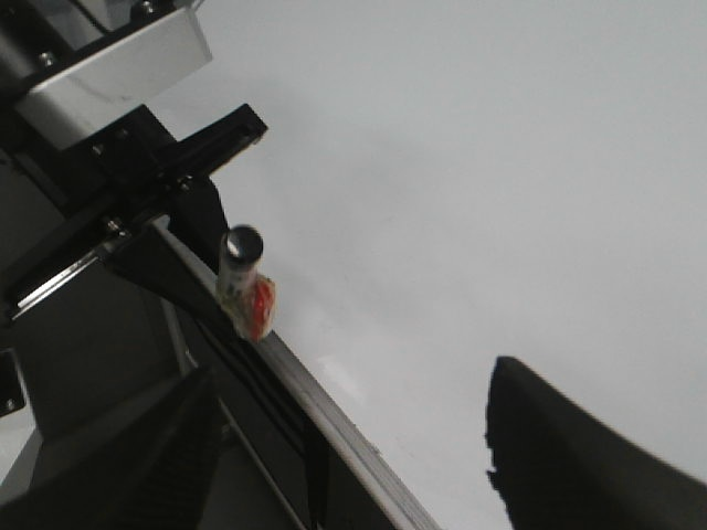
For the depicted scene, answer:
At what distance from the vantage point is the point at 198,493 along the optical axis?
95 millimetres

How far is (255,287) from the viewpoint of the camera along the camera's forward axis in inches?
9.30

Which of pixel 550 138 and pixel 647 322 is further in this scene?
pixel 550 138

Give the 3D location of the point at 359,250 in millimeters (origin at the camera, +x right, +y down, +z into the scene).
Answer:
(1, -3, 415)

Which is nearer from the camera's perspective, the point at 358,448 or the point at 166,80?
the point at 166,80

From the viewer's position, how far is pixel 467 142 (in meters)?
0.401

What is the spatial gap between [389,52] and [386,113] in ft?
0.210

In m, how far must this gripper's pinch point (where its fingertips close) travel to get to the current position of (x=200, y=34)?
0.154

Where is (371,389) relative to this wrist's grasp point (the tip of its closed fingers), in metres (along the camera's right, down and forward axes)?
(0.009, 0.060, 0.250)

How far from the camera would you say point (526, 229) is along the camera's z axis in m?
0.355

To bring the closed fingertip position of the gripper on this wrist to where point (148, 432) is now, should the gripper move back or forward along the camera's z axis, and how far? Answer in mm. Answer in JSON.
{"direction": "back", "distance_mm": 33}

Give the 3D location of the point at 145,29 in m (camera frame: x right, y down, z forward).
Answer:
(-0.072, -0.076, 0.185)

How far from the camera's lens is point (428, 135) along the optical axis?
422mm

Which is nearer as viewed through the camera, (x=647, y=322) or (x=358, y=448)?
(x=647, y=322)

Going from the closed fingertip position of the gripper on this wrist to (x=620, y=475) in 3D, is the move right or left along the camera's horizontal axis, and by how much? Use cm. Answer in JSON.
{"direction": "right", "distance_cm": 3.3}

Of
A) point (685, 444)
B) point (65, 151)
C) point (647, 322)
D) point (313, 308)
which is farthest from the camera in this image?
point (313, 308)

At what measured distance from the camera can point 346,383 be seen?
0.377 metres

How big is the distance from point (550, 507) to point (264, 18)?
1.975ft

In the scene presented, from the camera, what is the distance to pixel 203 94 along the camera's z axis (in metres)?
0.598

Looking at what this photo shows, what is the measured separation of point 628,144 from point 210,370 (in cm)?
31.9

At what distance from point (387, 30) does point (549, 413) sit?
45.9 cm

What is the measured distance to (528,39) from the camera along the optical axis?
1.336 feet

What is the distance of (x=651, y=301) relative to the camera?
303 millimetres

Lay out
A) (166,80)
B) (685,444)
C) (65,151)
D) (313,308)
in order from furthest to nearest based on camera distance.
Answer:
1. (313,308)
2. (685,444)
3. (65,151)
4. (166,80)

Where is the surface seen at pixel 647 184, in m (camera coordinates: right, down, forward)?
(0.173, -0.041, 0.326)

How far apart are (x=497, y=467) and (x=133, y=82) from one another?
0.168m

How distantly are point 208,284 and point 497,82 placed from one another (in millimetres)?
268
